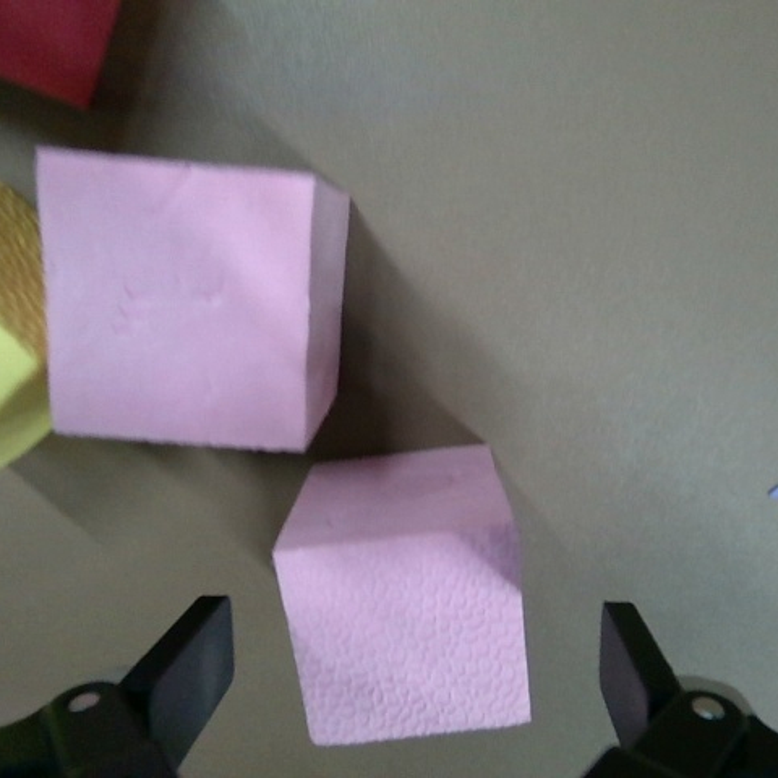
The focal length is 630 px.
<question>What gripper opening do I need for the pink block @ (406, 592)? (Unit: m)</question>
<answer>0.058 meters</answer>
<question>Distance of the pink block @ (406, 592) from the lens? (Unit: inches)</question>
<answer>6.0 inches</answer>
